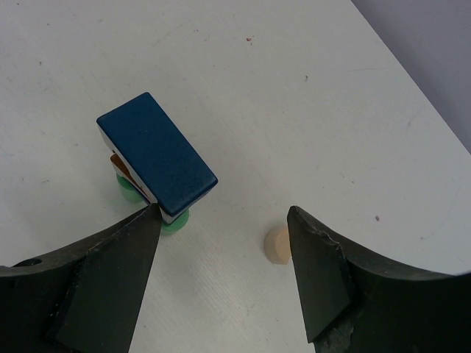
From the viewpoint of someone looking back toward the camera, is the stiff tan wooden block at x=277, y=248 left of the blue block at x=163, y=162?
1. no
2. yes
2. yes

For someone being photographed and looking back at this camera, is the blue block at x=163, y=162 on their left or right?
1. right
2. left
1. right

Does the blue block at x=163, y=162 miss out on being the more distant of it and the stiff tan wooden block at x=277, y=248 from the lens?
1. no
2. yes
2. yes

